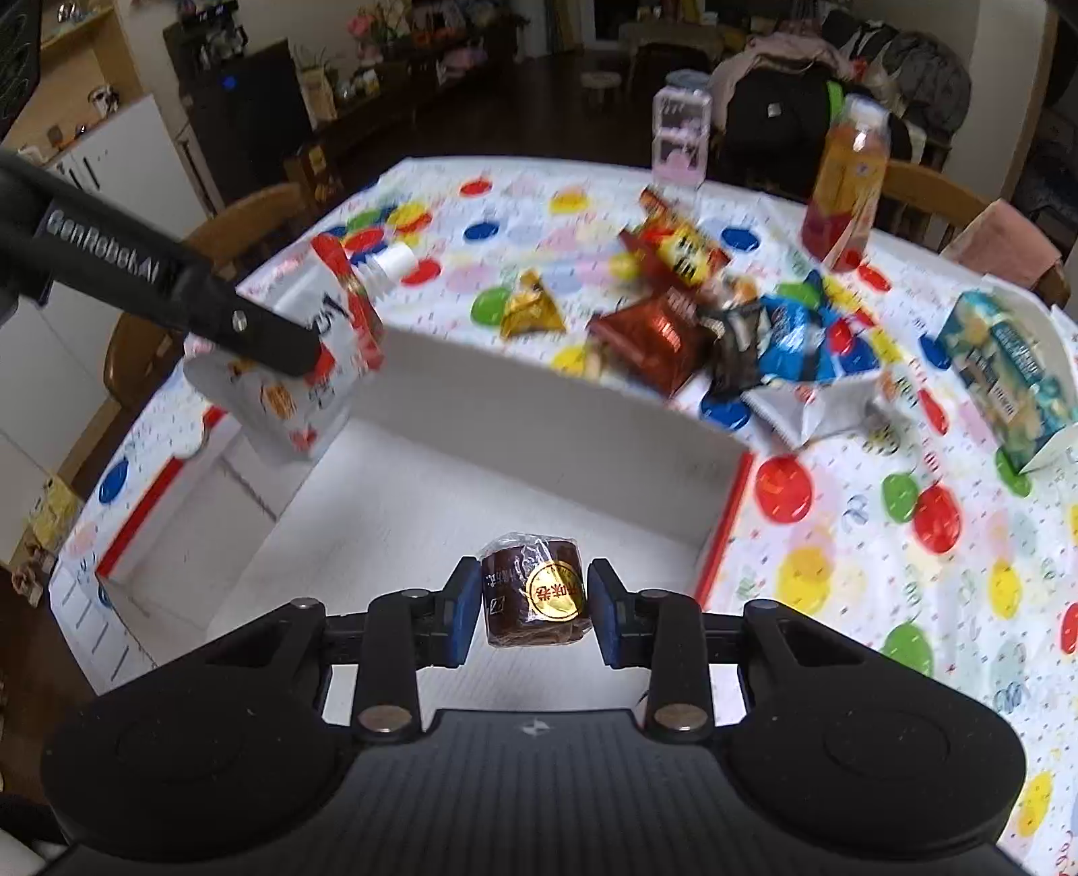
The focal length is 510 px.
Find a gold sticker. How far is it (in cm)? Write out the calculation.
Pixel: (552, 588)
Opposite edges: (553, 560), (553, 620)
Size in the image = 620 - 560 = 60 px
True size ≈ 1.7 cm
Distance = focal length * true size / size in the image = 510 * 1.7 / 60 = 14.4 cm
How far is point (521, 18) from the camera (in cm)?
322.1
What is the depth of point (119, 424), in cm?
154.9
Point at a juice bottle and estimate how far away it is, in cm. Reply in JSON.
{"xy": [840, 217], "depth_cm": 38.0}
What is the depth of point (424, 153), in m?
2.314
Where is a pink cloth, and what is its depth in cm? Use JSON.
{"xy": [780, 50], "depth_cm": 130.8}
